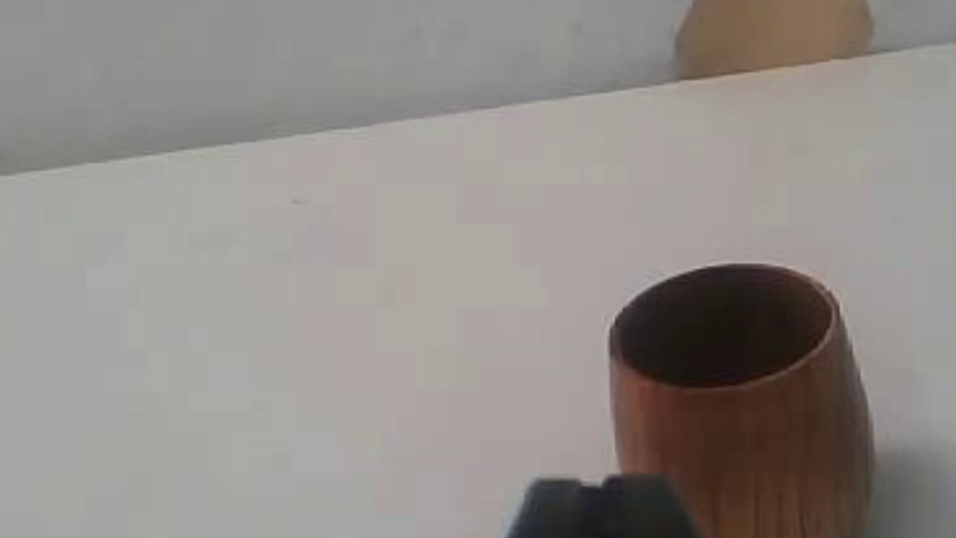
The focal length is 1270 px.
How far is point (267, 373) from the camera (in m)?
0.518
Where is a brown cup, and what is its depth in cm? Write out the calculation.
Location: (740, 402)
Edge pixels: (618, 457), (864, 395)
Apparent size = √((864 - 618)² + (457 - 395)²) = 254 px
True size ≈ 6.9 cm
Distance = focal length × true size / apparent size = 1270 × 6.9 / 254 = 34.5 cm
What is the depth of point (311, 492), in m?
0.440
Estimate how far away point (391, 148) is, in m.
0.709
